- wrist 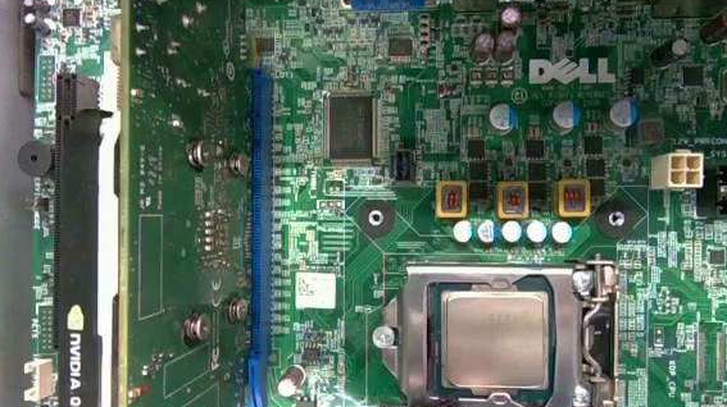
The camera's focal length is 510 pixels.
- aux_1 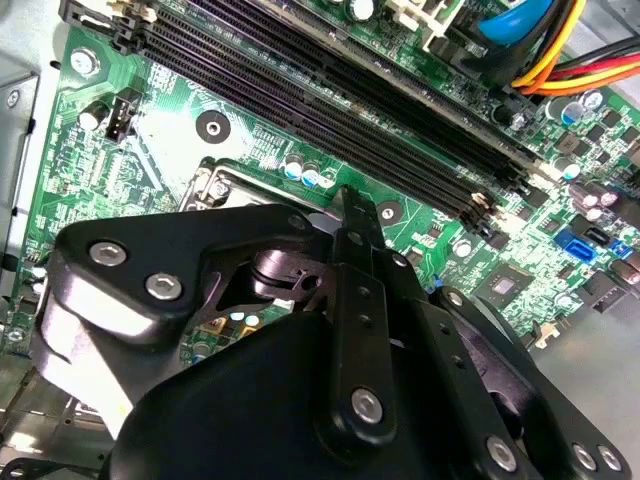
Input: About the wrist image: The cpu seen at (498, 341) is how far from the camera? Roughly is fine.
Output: Approx. 0.15 m
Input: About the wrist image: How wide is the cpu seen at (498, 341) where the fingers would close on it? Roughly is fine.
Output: Approx. 0.03 m
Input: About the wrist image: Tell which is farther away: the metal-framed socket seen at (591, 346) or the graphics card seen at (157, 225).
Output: The metal-framed socket
